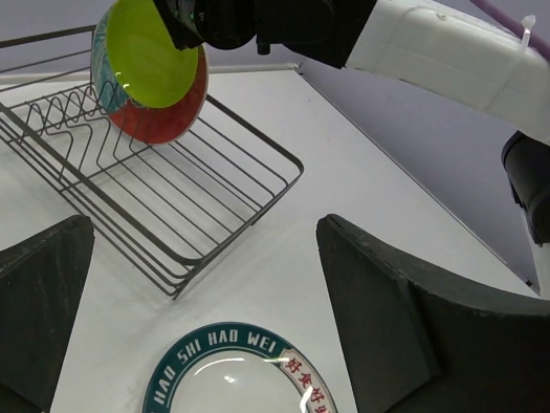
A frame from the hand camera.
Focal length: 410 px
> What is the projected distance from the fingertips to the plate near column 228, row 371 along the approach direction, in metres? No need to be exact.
0.03 m
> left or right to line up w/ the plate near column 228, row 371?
Right
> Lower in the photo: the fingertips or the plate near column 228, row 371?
The plate near column 228, row 371
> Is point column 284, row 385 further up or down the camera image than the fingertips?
Down
